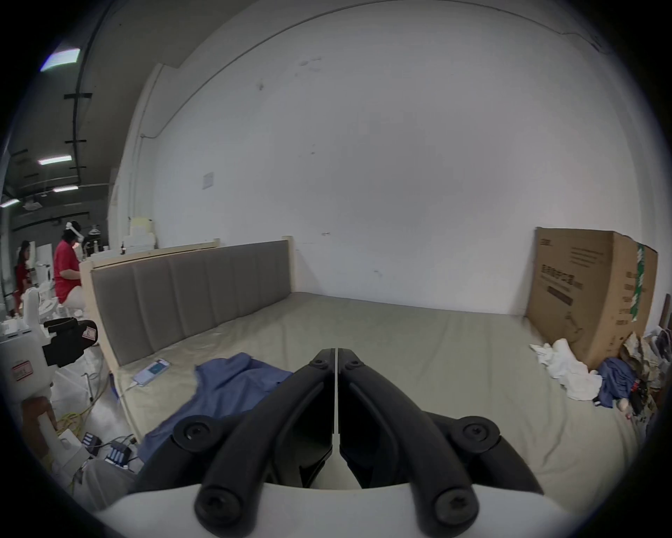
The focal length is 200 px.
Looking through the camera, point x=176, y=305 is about 24.6 in away.
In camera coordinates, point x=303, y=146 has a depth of 46.8 in.
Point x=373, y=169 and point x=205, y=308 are 44.3 in apart.
